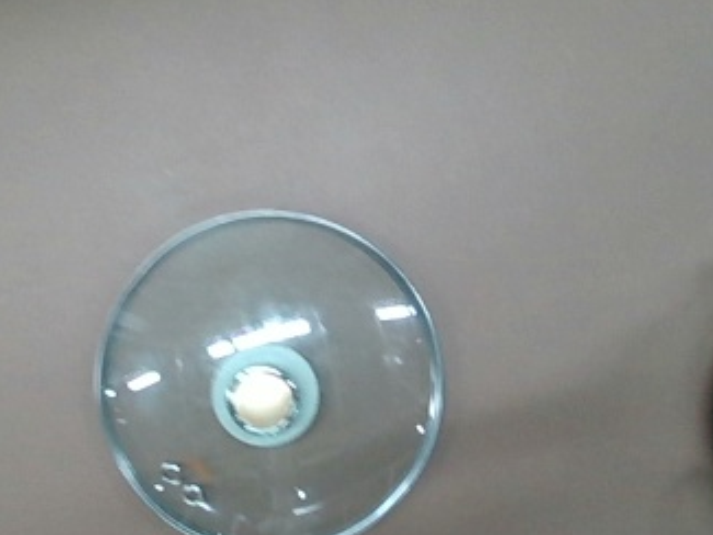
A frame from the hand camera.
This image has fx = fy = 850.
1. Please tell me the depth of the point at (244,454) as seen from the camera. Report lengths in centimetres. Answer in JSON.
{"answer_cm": 57.4}
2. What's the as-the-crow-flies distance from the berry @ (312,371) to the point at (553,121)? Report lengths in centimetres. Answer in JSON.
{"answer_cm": null}
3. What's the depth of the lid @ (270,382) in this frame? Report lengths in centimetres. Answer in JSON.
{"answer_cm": 55.8}
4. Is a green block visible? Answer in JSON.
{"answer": false}
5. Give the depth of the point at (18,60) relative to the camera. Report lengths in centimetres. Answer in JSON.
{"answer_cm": 57.2}
